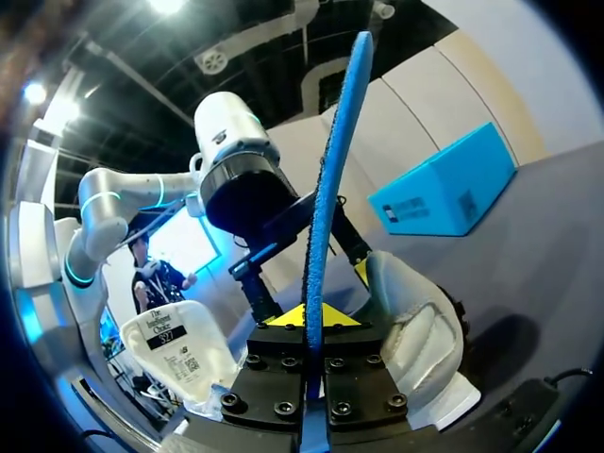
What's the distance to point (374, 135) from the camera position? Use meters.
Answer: about 1.73 m
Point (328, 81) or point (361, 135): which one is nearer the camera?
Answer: point (361, 135)
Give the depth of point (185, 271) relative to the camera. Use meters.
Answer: about 1.72 m
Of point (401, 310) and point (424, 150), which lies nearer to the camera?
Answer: point (401, 310)
